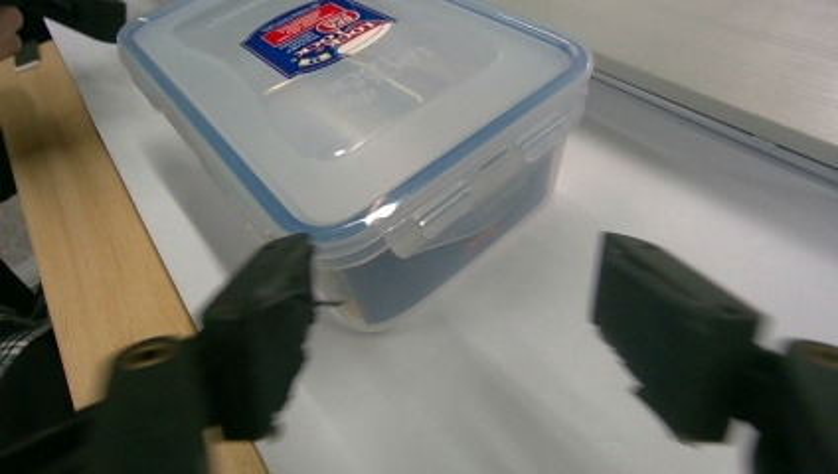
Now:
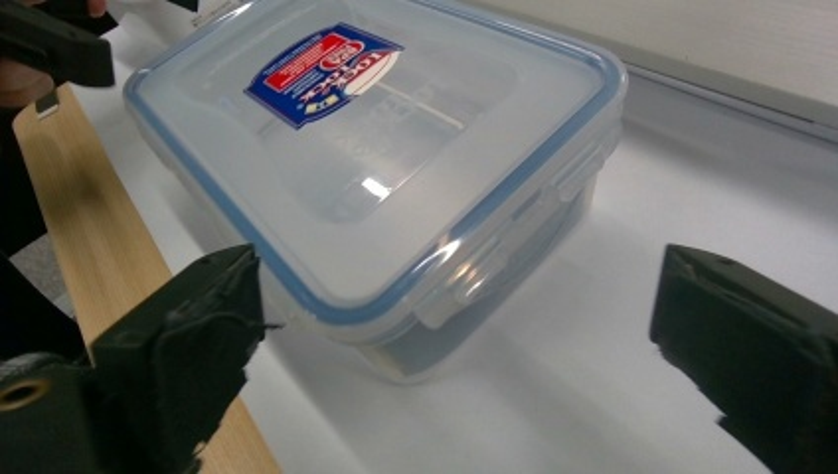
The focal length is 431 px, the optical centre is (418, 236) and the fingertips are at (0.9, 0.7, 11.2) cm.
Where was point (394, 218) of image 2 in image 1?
[369, 159]
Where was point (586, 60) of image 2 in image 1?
[559, 45]
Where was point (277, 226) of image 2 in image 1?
[261, 157]
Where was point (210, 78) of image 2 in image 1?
[208, 30]
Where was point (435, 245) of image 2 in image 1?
[406, 182]
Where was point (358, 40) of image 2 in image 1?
[354, 10]
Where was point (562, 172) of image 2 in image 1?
[528, 134]
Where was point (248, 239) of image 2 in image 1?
[233, 168]
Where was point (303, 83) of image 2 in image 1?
[298, 42]
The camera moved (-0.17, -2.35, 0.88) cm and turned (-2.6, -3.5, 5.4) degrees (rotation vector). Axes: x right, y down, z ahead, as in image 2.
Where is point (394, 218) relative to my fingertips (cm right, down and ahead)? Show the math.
Match in image 1: (369, 159)
Lens distortion: small
With the camera's turn undone = (369, 159) rotated by (2.6, 3.5, -5.4) degrees = (387, 143)
Shift in y = 143 − 218 = -75 px
Pixels from centre = 143 − 236 = -93 px
Depth = (focal length × move down − pixels from centre × move ahead) ÷ shift = (431 × (-2.35) − (-93) × 0.88) ÷ (-75) = (-1012.85 − (-81.84)) ÷ (-75) = -931.01 ÷ (-75) = 12.4 cm
Right of the camera = (x − centre x) × depth ÷ focal length = (394 − 418) × 12.4 ÷ 431 = -0.7 cm
Down from the camera = (y − centre y) × depth ÷ focal length = (218 − 236) × 12.4 ÷ 431 = -0.5 cm
From the fingertips = (right, down, depth) − fingertips = (-0.7, -0.5, 12.4) − (0.9, 0.7, 11.2) = (-1.6, -1.2, 1.2) cm
Is that point where the fingertips would close? maybe
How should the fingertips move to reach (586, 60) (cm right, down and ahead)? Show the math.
Match in image 1: (559, 45)
Lens distortion: small
With the camera's turn undone = (559, 45) rotated by (2.6, 3.5, -5.4) degrees = (572, 2)
Shift in y = 2 − 60 = -58 px
Pixels from centre = 2 − 236 = -234 px
Depth = (focal length × move down − pixels from centre × move ahead) ÷ shift = (431 × (-2.35) − (-234) × 0.88) ÷ (-58) = (-1012.85 − (-205.92)) ÷ (-58) = -806.93 ÷ (-58) = 13.9 cm
Right of the camera = (x − centre x) × depth ÷ focal length = (586 − 418) × 13.9 ÷ 431 = 5.4 cm
Down from the camera = (y − centre y) × depth ÷ focal length = (60 − 236) × 13.9 ÷ 431 = -5.7 cm
From the fingertips = (right, down, depth) − fingertips = (5.4, -5.7, 13.9) − (0.9, 0.7, 11.2) = (4.5, -6.4, 2.7) cm
Is that point where the fingertips would close? no
